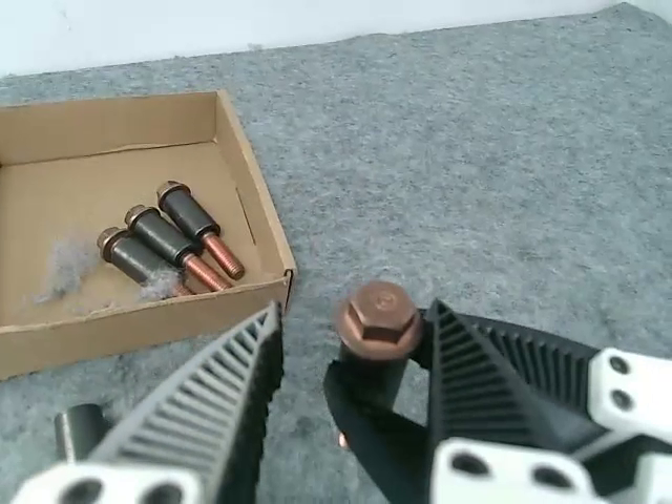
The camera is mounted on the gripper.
Say which is nearer to the lens: the point at (531,272) or the point at (524,480).
=> the point at (524,480)
am i right that the point at (412,193) is further from camera than the point at (125,261)
=> yes
What is the depth value of the point at (11,300)?
=> around 27.4 cm
What's the distance to the point at (363,353) from the camera position?
=> around 11.6 cm
Checking: how far is the point at (75,231) from my camera right now?
=> around 30.6 cm
